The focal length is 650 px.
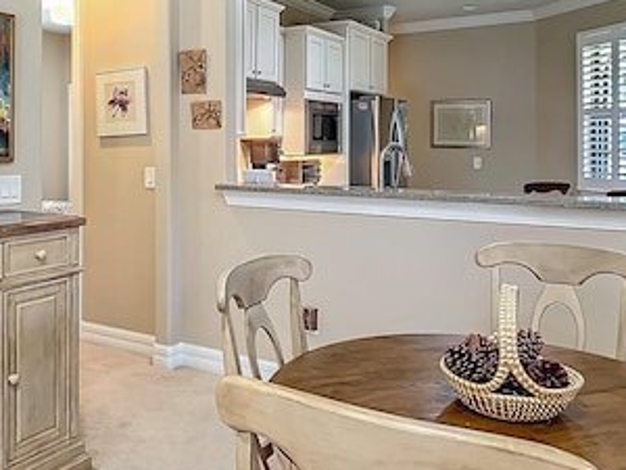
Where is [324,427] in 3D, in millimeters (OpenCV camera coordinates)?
(8, 247, 909)

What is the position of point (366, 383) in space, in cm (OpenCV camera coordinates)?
(12, 35, 170)

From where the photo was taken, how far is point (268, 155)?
5.04m

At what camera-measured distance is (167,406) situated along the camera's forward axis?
3.41 m

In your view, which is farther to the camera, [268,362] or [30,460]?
[268,362]

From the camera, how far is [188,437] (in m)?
3.09

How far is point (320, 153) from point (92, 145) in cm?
221

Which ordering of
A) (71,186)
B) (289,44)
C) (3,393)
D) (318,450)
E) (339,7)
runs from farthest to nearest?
(339,7)
(289,44)
(71,186)
(3,393)
(318,450)

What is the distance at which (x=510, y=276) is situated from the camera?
3.29 m

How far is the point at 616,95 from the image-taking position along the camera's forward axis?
6229 mm

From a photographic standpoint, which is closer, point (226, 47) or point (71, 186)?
point (226, 47)

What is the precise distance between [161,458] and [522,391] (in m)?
1.88

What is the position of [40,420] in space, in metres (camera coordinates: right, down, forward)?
(-1.05, 0.71, 2.47)

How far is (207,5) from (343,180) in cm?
281

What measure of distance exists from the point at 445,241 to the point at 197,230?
56.9 inches

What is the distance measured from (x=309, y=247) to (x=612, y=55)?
4.16 metres

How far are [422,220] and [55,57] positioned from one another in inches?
157

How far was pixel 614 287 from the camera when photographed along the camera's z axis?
3032mm

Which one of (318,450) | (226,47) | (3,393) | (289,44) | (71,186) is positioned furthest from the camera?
(289,44)

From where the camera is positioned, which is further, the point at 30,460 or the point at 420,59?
the point at 420,59

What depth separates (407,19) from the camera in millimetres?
7464

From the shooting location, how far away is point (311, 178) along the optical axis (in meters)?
5.67

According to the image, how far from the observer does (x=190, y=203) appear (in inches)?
152
